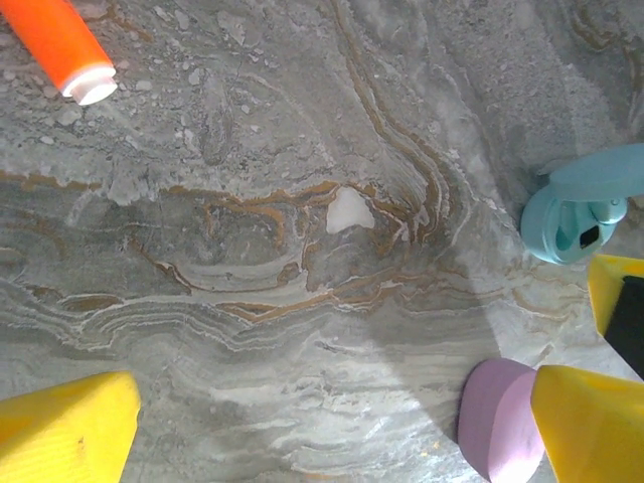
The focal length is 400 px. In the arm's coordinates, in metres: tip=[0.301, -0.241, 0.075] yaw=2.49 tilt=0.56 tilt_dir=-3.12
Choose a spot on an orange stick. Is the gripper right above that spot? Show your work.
Orange stick: at (65, 45)
Going straight down, the gripper lands at: (261, 320)
Offset right in the image ≈ -0.055 m
Offset up in the image ≈ 0.084 m
Image right, in the arm's axes = (cos(yaw), sin(yaw)) = (cos(2.49), sin(2.49)) = (-0.795, 0.606)
Image up, in the arm's axes = (-sin(yaw), cos(yaw)) = (-0.606, -0.795)
Move = offset right · image right + offset up · image up = -0.055 · (-0.795, 0.606) + 0.084 · (-0.606, -0.795) = (-0.007, -0.100) m
New position = tip + move = (0.301, -0.241) + (-0.007, -0.100) = (0.294, -0.341) m
Length of the move = √((-0.007)² + (-0.100)²) = 0.100 m
Lined up (within 0.02 m)? 0.100 ≥ 0.02, so no
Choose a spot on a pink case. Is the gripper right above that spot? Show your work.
Pink case: at (498, 424)
Going straight down, the gripper lands at: (261, 320)
Offset right in the image ≈ 0.100 m
Offset up in the image ≈ -0.056 m
Image right, in the arm's axes = (cos(yaw), sin(yaw)) = (cos(2.49), sin(2.49)) = (-0.795, 0.606)
Image up, in the arm's axes = (-sin(yaw), cos(yaw)) = (-0.606, -0.795)
Move = offset right · image right + offset up · image up = 0.100 · (-0.795, 0.606) + (-0.056) · (-0.606, -0.795) = (-0.046, 0.105) m
New position = tip + move = (0.301, -0.241) + (-0.046, 0.105) = (0.255, -0.136) m
Length of the move = √((-0.046)² + 0.105²) = 0.115 m
Lined up (within 0.02 m)? 0.115 ≥ 0.02, so no
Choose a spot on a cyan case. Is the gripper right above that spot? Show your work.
Cyan case: at (579, 215)
Going straight down, the gripper lands at: (261, 320)
Offset right in the image ≈ 0.155 m
Offset up in the image ≈ 0.036 m
Image right, in the arm's axes = (cos(yaw), sin(yaw)) = (cos(2.49), sin(2.49)) = (-0.795, 0.606)
Image up, in the arm's axes = (-sin(yaw), cos(yaw)) = (-0.606, -0.795)
Move = offset right · image right + offset up · image up = 0.155 · (-0.795, 0.606) + 0.036 · (-0.606, -0.795) = (-0.145, 0.065) m
New position = tip + move = (0.301, -0.241) + (-0.145, 0.065) = (0.156, -0.176) m
Length of the move = √((-0.145)² + 0.065²) = 0.159 m
Lined up (within 0.02 m)? 0.159 ≥ 0.02, so no
